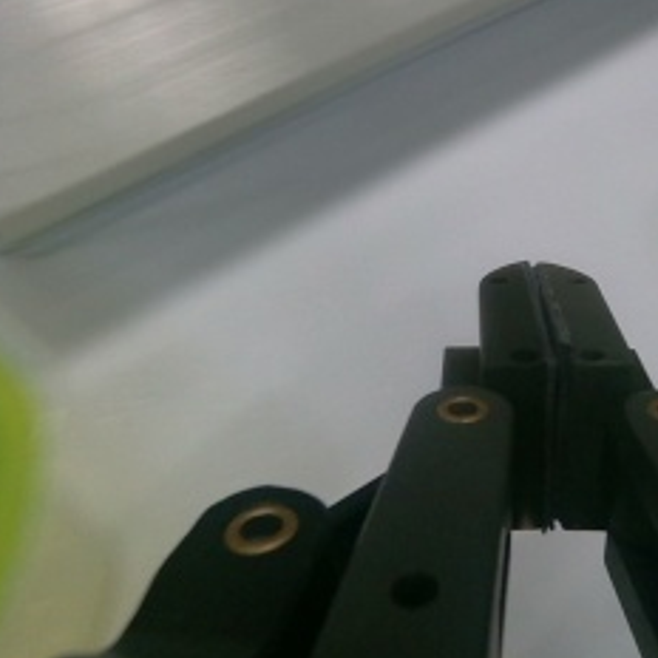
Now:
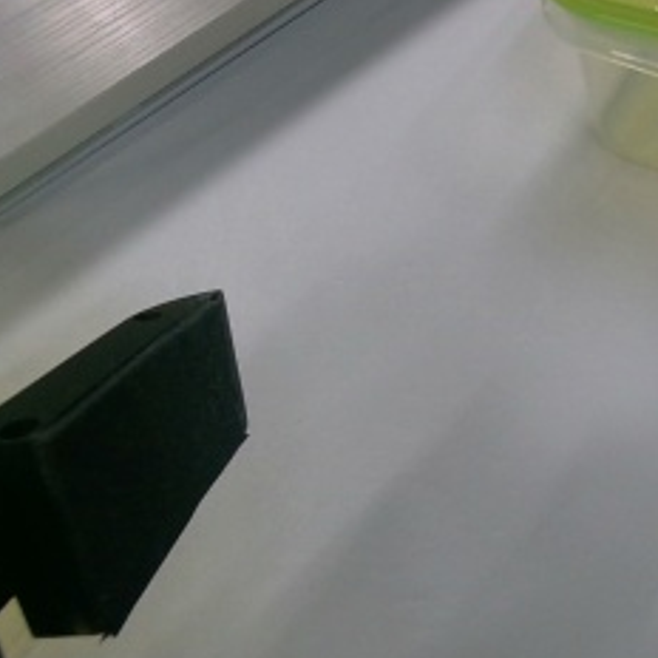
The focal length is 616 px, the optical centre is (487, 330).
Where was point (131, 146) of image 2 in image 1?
[181, 192]
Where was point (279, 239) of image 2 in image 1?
[333, 319]
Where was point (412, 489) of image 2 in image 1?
hidden
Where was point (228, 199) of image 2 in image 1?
[282, 268]
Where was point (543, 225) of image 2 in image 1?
hidden
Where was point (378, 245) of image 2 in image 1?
[431, 341]
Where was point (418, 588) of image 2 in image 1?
out of view
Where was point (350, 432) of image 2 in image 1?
hidden
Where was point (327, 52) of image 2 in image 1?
[385, 129]
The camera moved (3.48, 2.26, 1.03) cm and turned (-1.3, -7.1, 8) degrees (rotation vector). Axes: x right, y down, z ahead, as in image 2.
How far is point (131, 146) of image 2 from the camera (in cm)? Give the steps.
In image 1: (181, 192)
Lens distortion: small
Corrected for the turn = (181, 192) rotated by (1.3, 7.1, -8) degrees = (254, 222)
Shift in x = 254 - 131 = 123 px
Pixels from centre = 254 - 487 = -233 px
Depth = (focal length * move right - pixels from centre * move ahead) / shift = (616 * 3.48 - (-233) * 1.03) / 123 = (2143.68 - (-239.99)) / 123 = 2383.67 / 123 = 19.4 cm
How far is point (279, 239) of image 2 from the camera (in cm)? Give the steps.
In image 1: (333, 319)
Lens distortion: small
Corrected for the turn = (333, 319) rotated by (1.3, 7.1, -8) degrees = (411, 321)
Shift in x = 411 - 279 = 132 px
Pixels from centre = 411 - 487 = -76 px
Depth = (focal length * move right - pixels from centre * move ahead) / shift = (616 * 3.48 - (-76) * 1.03) / 132 = (2143.68 - (-78.28)) / 132 = 2221.96 / 132 = 16.8 cm
